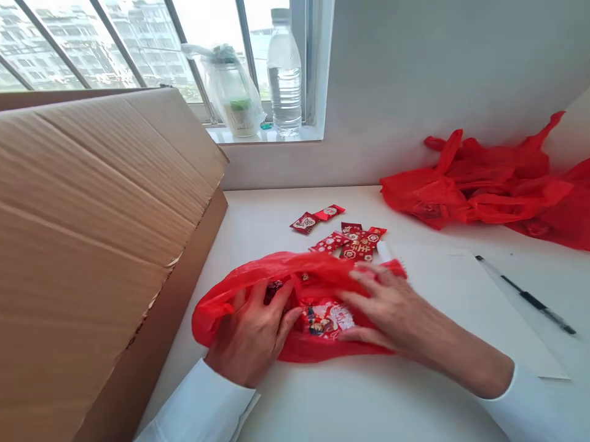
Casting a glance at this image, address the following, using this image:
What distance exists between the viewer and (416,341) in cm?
16.9

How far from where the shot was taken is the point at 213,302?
0.569 feet

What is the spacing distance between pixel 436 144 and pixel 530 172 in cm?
19.5

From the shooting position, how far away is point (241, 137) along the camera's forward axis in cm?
47.1

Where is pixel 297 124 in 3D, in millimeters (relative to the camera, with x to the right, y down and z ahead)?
(7, -302, 454)

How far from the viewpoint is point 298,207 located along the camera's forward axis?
1.680 feet

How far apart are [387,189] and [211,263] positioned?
16.95 inches

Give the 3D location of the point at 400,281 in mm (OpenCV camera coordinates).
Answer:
(124, 95, 223)

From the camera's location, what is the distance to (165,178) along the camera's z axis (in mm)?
205

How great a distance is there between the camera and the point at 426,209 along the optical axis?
384 mm

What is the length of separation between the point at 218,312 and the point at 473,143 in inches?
24.88

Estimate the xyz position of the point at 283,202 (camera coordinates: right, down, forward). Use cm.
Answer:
(-3.0, -6.3, 51.3)

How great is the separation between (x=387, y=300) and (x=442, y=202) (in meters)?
0.306

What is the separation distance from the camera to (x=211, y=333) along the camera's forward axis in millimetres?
211

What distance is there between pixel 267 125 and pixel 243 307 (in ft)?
1.754

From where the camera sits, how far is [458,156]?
17.21 inches

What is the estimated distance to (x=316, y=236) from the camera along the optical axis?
0.394 meters
